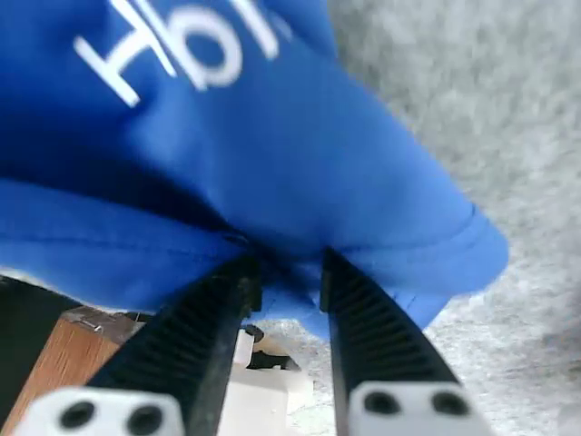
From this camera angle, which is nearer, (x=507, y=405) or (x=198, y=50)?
(x=198, y=50)

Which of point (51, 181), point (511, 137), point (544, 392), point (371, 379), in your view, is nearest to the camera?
point (371, 379)

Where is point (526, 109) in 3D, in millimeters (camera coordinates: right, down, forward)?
(57, -25, 98)

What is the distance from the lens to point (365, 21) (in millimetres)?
87

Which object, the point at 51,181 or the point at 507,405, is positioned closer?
the point at 51,181

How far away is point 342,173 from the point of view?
0.114 m

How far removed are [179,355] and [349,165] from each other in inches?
2.53

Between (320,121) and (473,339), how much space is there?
136 millimetres

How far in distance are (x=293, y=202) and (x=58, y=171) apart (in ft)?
0.234

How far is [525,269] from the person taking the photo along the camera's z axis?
14.4 cm

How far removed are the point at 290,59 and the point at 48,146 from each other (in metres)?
0.075

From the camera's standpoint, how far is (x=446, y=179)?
0.380 feet

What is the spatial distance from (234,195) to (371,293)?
0.048 metres

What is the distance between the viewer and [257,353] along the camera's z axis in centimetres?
22.6

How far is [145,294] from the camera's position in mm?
126

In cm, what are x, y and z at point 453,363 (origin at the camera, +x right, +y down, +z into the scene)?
(8.4, 7.5, 20.7)

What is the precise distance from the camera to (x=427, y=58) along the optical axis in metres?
0.092

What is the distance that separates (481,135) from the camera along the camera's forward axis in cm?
10.5

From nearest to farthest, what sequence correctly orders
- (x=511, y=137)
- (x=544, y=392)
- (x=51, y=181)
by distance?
1. (x=511, y=137)
2. (x=51, y=181)
3. (x=544, y=392)

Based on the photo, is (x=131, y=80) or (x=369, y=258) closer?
(x=131, y=80)

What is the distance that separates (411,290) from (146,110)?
10.2cm

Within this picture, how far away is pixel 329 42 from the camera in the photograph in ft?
0.296

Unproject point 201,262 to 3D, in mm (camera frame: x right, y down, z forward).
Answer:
(-26, 15, 127)
